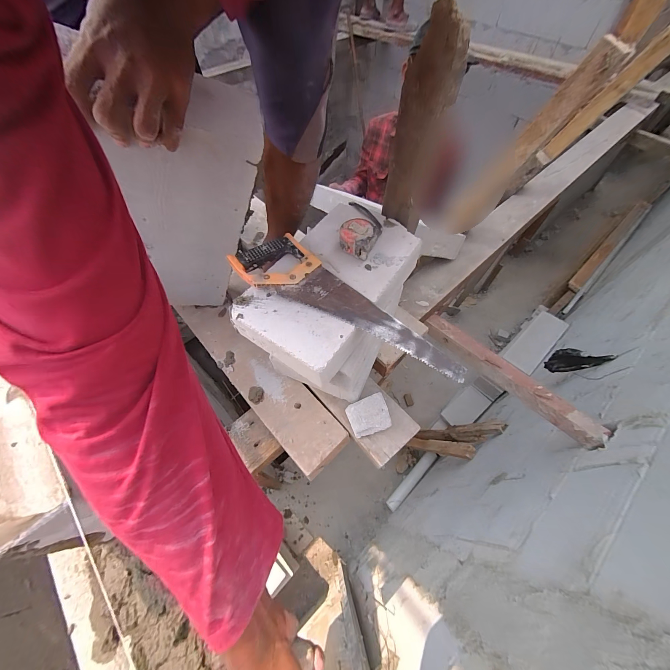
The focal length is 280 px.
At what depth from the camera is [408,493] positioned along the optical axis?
2035 millimetres

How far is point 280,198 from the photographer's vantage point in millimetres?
529

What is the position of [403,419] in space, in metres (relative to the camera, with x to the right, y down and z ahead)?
(0.139, 0.173, 0.578)

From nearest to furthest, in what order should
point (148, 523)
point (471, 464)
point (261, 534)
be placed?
point (148, 523), point (261, 534), point (471, 464)

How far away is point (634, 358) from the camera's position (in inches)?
32.62

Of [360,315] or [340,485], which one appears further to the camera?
[340,485]

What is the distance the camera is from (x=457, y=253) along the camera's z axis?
0.869m

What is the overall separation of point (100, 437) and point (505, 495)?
3.339 ft

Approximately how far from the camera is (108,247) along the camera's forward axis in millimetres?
158

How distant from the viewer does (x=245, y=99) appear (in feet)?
1.081

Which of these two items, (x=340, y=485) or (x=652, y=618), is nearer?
(x=652, y=618)

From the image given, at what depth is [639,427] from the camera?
0.587 meters

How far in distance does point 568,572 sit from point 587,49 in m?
2.518

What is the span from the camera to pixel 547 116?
602 mm

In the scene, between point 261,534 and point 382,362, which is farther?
point 382,362

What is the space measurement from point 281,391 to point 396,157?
1.665 feet

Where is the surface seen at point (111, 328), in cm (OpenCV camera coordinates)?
(-12.7, -0.4, 16.2)

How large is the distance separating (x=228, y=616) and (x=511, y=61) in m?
2.523

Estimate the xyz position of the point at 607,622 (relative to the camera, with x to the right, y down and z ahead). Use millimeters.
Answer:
(334, 353, 349)

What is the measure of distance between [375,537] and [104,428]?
2.324 m

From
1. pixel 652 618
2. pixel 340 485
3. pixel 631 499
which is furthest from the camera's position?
pixel 340 485

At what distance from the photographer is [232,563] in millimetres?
237

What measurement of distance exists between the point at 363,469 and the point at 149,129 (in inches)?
99.04
